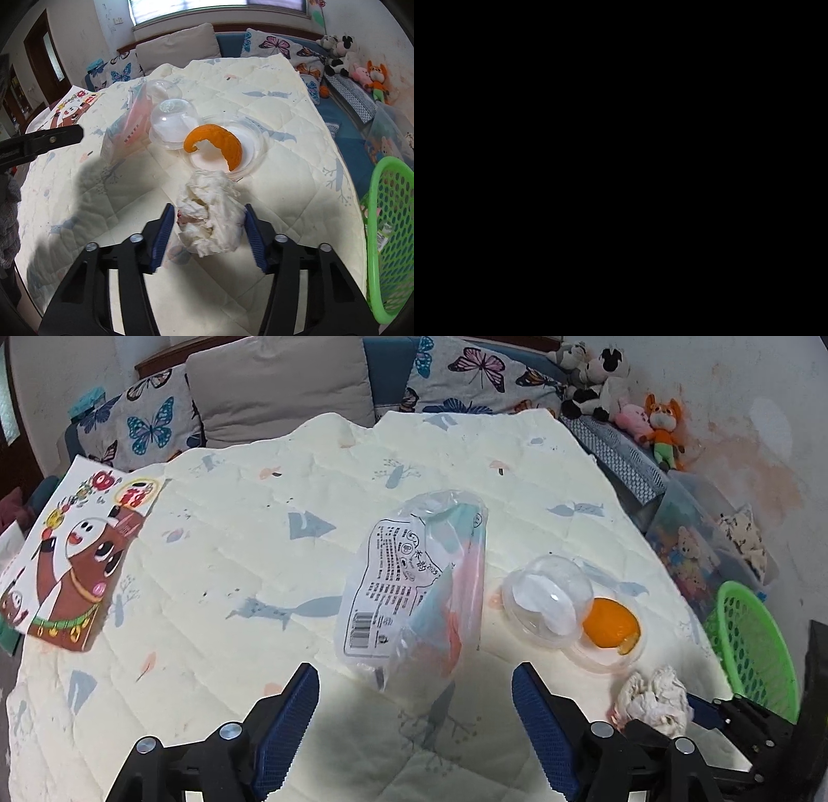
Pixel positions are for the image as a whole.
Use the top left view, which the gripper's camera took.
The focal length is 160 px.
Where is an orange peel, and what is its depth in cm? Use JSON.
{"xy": [220, 142], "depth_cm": 14.1}
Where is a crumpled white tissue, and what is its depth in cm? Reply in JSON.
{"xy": [210, 212], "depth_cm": 10.0}
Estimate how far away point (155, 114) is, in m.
0.17
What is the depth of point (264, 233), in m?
0.08
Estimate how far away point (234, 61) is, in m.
0.36
